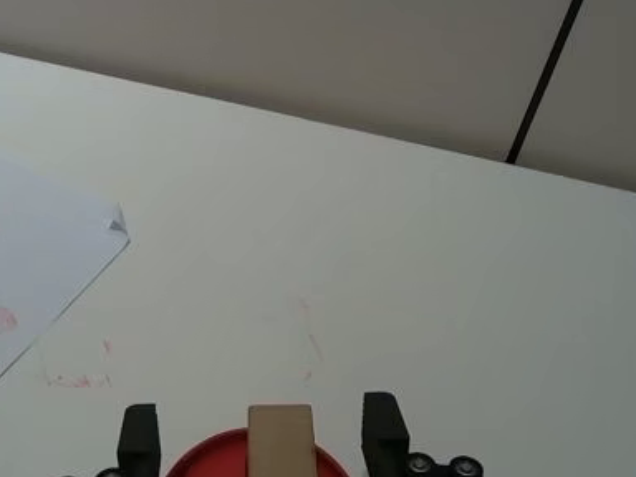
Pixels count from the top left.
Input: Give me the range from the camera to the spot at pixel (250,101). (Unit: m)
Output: 0.380 meters or so.
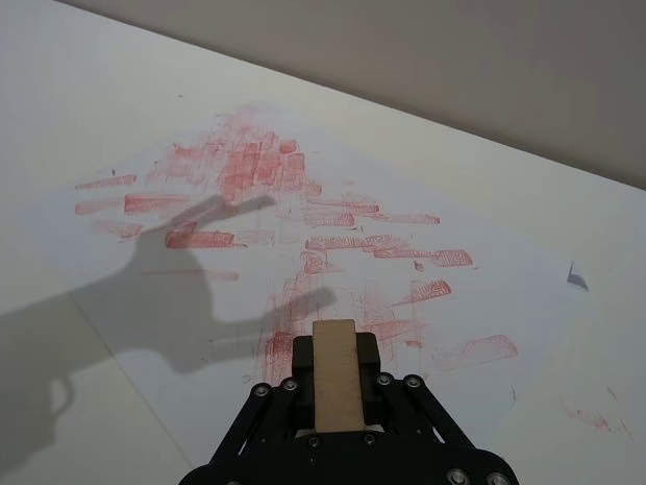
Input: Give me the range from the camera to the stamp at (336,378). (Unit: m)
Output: 0.150 meters or so.
